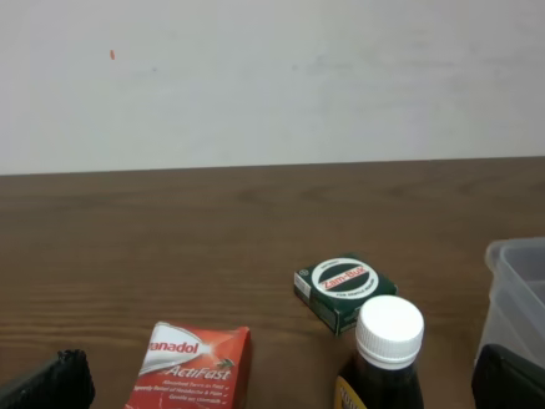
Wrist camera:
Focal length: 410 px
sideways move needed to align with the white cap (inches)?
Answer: Right by 2.1 inches.
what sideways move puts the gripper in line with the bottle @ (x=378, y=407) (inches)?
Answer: Right by 2.1 inches.
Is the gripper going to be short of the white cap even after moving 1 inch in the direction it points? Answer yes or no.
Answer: Yes.
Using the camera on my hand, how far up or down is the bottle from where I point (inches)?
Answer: Down by 3.7 inches.
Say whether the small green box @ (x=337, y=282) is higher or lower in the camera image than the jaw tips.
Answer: Higher.
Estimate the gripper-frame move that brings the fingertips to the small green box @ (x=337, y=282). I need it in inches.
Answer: Right by 2.2 inches, down by 4.8 inches, forward by 8.5 inches.
